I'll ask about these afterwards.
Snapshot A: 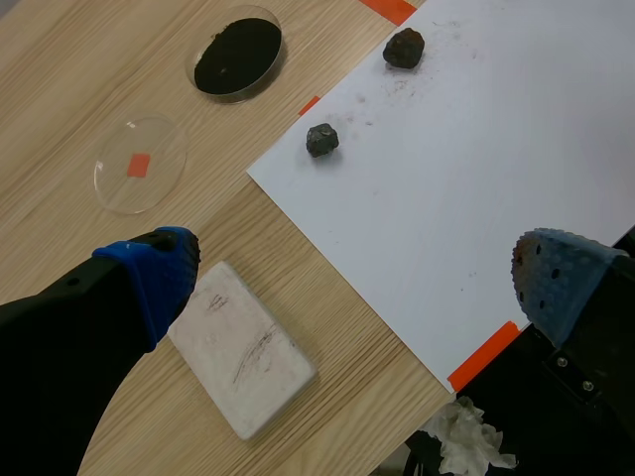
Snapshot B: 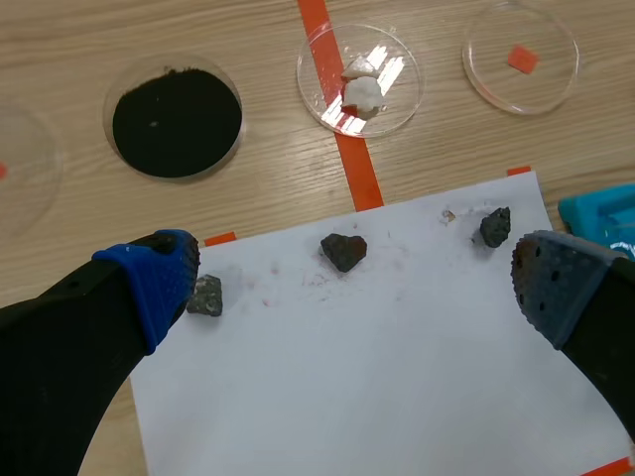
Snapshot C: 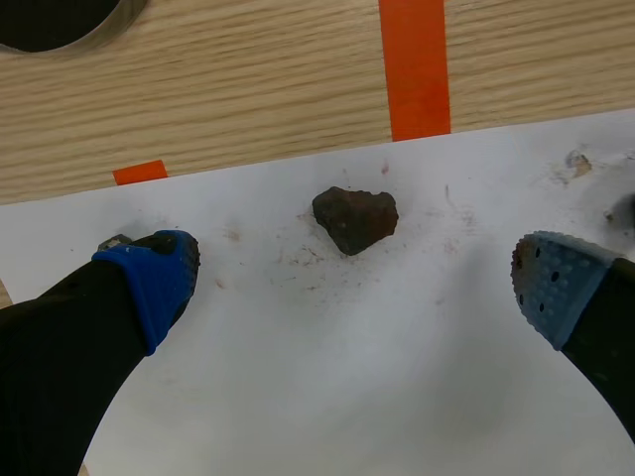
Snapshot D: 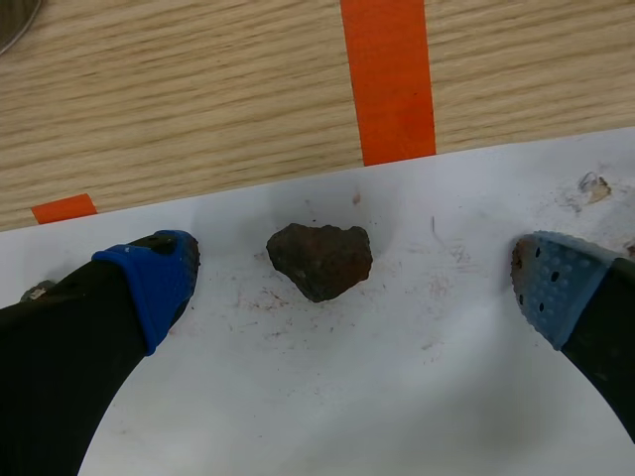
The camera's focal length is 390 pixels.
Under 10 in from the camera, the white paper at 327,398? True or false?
true
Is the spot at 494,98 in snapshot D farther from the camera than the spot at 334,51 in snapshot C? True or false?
false
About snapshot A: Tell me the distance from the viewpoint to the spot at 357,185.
10.7 in
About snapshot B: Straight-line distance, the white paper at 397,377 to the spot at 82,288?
8.4 in
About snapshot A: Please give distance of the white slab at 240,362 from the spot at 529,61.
10.9 in
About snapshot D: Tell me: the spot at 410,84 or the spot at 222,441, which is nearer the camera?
the spot at 410,84
